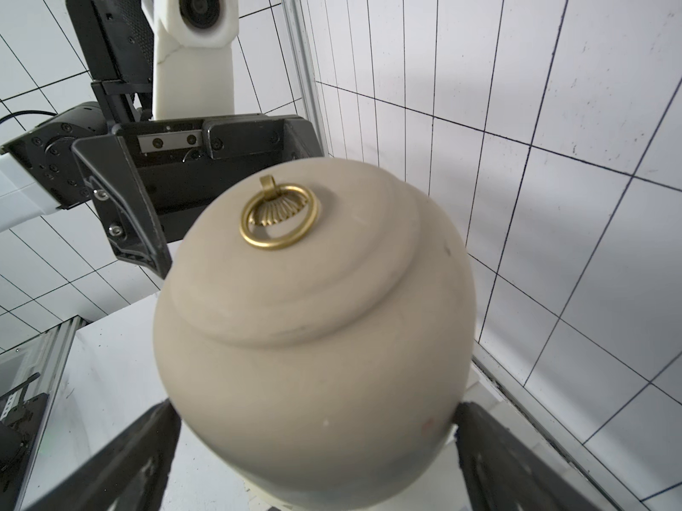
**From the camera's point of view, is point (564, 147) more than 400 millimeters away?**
No.

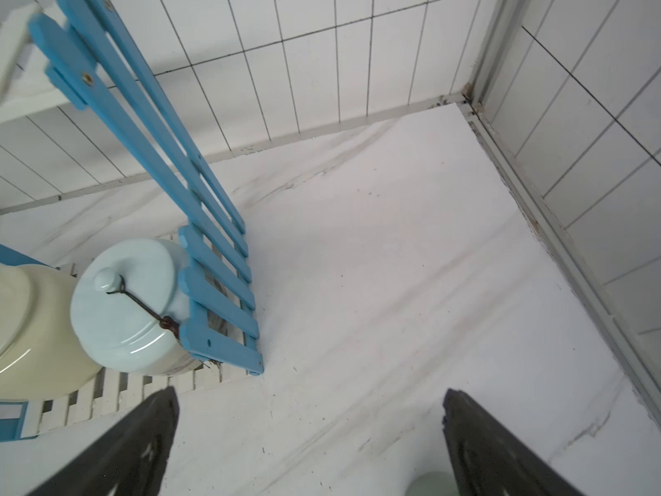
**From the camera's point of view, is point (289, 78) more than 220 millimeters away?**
Yes.

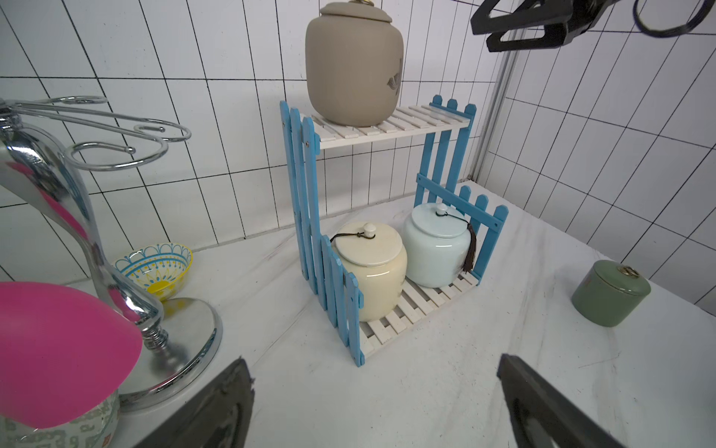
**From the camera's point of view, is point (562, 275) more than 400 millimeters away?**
Yes.

